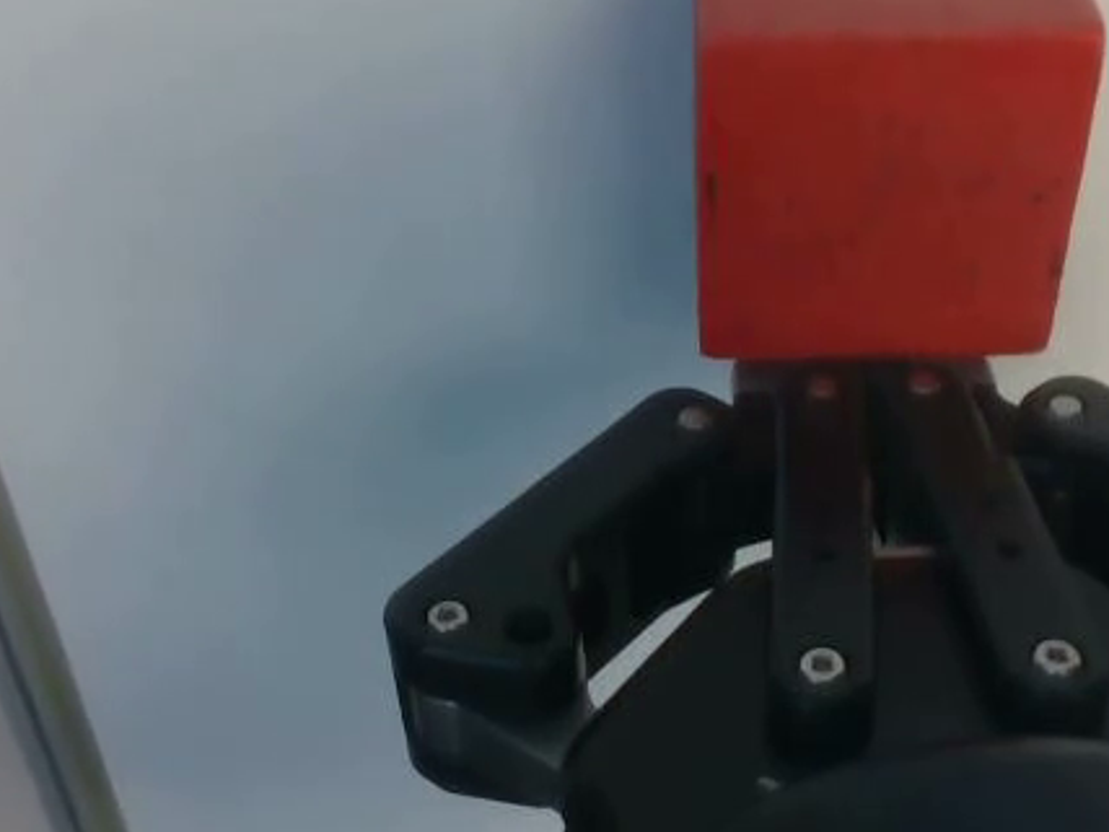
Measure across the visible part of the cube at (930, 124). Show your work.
True size ~ 4.4 cm
Endpoints: (695, 124), (1089, 124)
Apparent size = 1089 - 695 = 394 px
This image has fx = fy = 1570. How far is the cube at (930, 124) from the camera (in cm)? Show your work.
Depth = focal length * true size / apparent size = 1570 * 4.4 / 394 = 17.5 cm
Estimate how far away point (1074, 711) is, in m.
0.13
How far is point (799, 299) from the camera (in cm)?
19.6
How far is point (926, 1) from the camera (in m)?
0.18
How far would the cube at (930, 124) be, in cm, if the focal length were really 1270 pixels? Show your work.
Depth = focal length * true size / apparent size = 1270 * 4.4 / 394 = 14.2 cm
